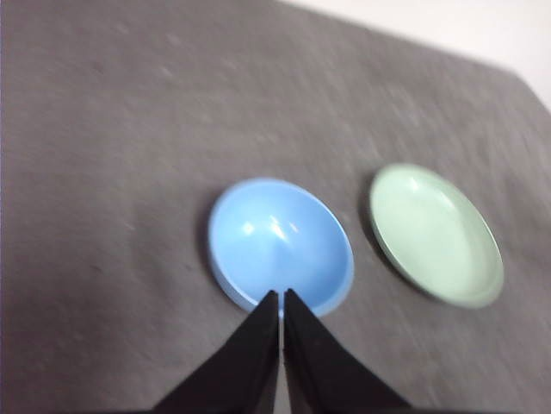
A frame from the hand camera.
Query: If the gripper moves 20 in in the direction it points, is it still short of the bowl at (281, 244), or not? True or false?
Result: False.
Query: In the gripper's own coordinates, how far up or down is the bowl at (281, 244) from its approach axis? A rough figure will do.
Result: The up/down offset of the bowl at (281, 244) from the tool axis, in the tool frame, is 4 in down.
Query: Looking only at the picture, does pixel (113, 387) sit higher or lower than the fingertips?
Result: In the picture, pixel (113, 387) appears lower than the fingertips.
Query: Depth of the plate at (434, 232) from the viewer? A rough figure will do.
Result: The range from the camera to the plate at (434, 232) is 21 in.
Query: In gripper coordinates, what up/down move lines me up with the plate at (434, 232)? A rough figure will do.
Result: The up/down offset of the plate at (434, 232) from the tool axis, in the gripper's frame, is 6 in down.
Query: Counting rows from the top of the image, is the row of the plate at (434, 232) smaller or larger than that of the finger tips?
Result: The row number is smaller for the plate at (434, 232).
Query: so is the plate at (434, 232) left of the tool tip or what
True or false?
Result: False.
